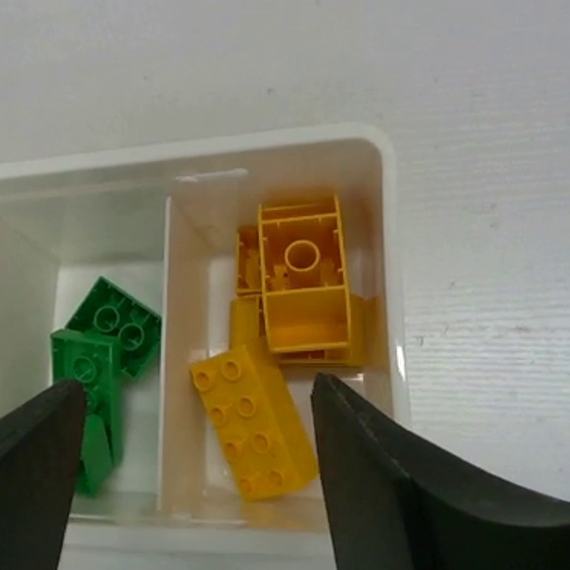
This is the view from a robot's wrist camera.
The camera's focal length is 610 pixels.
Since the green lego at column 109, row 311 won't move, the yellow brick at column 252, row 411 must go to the left in the image to meet it.
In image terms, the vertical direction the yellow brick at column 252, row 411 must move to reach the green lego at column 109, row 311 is up.
